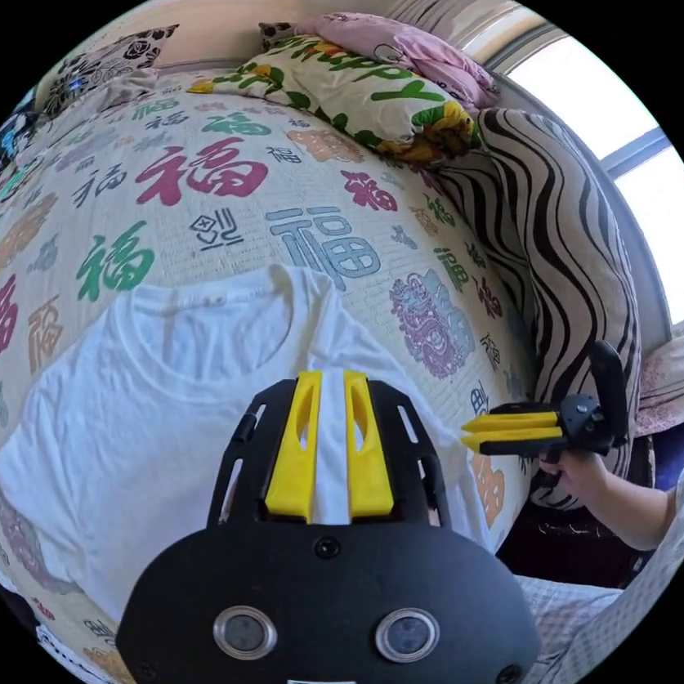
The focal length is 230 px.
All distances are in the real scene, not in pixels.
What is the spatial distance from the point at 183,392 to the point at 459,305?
491 mm

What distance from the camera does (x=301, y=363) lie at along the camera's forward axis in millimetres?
252

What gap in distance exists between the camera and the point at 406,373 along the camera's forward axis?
12.32 inches

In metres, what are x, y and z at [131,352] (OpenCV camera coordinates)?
(-0.210, 0.004, 0.172)

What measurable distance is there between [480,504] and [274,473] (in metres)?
0.416

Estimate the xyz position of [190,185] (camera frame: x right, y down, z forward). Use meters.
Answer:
(-0.232, -0.251, 0.267)

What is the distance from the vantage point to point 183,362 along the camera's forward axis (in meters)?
0.195

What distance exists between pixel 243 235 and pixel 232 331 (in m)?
0.141

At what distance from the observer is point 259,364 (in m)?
0.231

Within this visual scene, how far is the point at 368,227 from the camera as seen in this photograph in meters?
0.393

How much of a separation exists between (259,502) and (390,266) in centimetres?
38.1

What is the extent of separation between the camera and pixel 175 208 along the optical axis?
0.246m

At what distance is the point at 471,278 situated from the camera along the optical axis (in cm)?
52.7

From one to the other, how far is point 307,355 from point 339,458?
4.73 inches

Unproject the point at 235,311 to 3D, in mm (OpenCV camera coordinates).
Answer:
(-116, -35, 236)

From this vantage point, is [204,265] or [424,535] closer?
[424,535]

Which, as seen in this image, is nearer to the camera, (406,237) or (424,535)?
(424,535)

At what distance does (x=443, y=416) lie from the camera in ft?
1.050

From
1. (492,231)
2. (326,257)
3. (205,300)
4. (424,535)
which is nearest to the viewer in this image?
(424,535)

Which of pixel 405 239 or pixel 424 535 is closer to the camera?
pixel 424 535

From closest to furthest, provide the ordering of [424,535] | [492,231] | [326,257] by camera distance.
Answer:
[424,535] → [326,257] → [492,231]

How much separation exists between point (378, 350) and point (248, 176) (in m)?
0.359

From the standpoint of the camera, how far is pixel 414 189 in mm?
563
